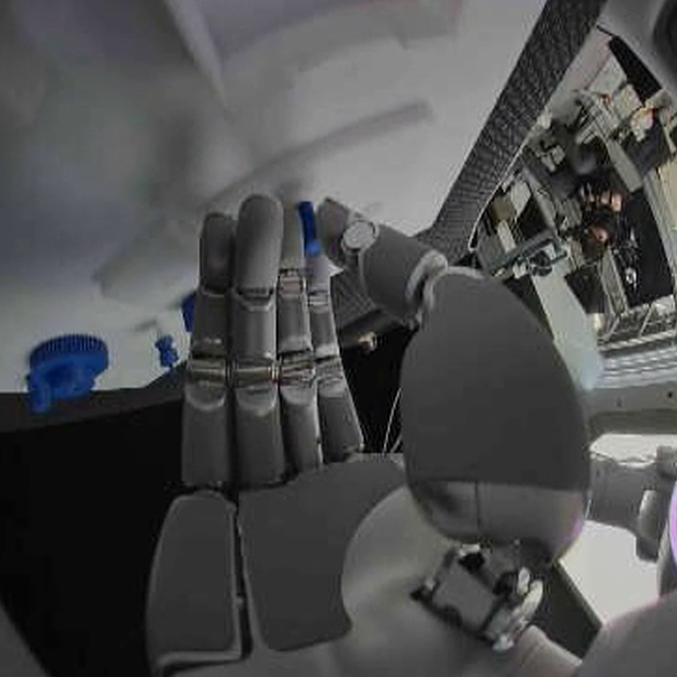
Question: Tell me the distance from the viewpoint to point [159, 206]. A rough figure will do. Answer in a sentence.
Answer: It's roughly 8 cm from the lens.

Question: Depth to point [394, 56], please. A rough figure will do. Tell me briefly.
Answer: About 6 cm.

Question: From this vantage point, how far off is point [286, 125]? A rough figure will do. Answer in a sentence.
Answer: I'd say 8 cm.

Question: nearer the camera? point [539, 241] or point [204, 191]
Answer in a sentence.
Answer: Pretty sure it's point [204, 191].

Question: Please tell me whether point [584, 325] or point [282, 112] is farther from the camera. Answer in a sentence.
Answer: Point [584, 325] is more distant.

